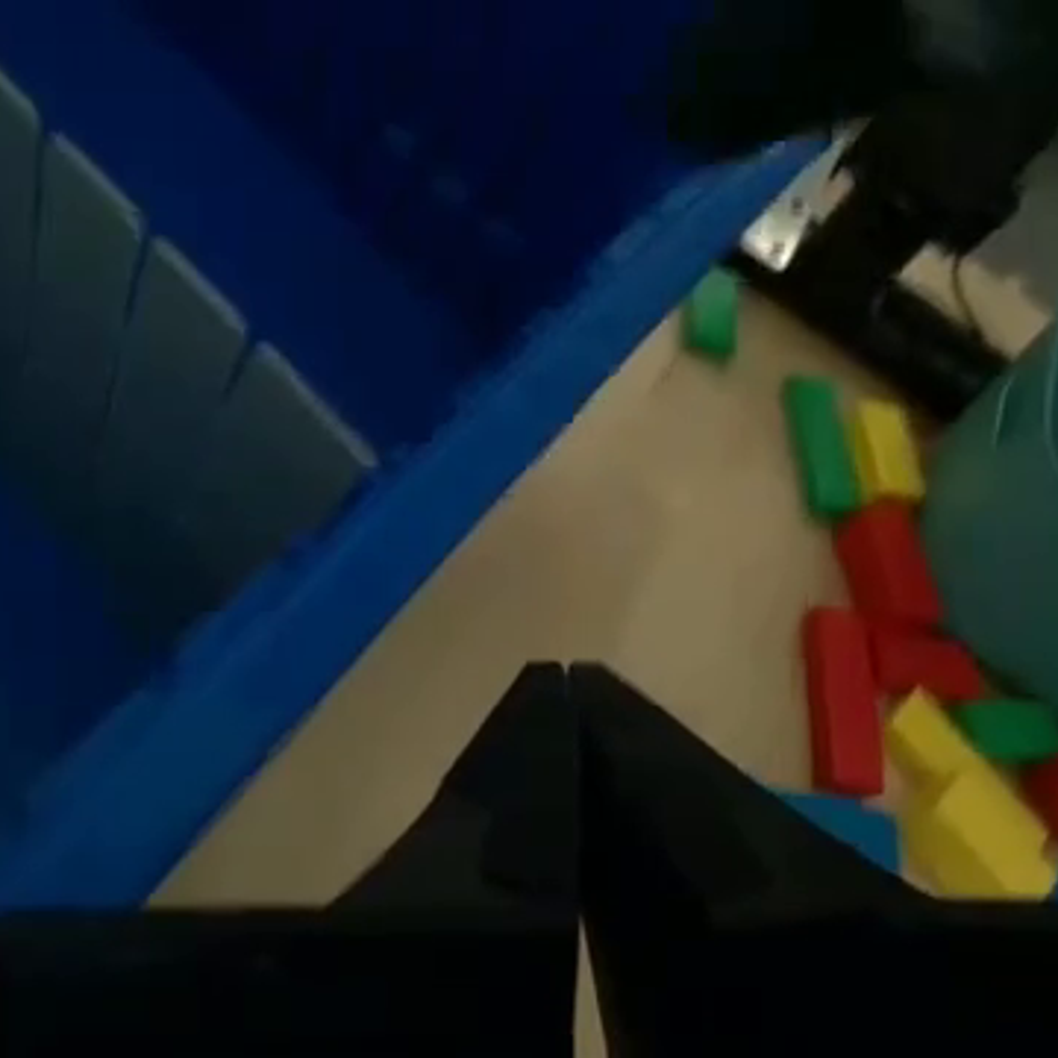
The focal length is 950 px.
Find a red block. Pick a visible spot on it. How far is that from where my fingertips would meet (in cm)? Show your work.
Where the fingertips would meet: pixel (574, 704), depth: about 11.0 cm
Red block: pixel (841, 686), depth: about 45.4 cm
Forward = object depth - fingertip depth = 45.4 - 11.0 = 34.4 cm
Right of the fingertips: about 16.0 cm
Down from the fingertips: about 5.2 cm
Total distance = sqrt(forward^2 + right^2 + down^2) = sqrt(34.4^2 + 16.0^2 + 5.2^2) = 38.3 cm
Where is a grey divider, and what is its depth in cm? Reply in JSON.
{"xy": [89, 218], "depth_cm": 21.4}
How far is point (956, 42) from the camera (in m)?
0.130
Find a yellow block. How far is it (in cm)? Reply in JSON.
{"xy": [880, 427], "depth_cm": 53.4}
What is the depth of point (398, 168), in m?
0.398
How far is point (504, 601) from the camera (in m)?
0.427
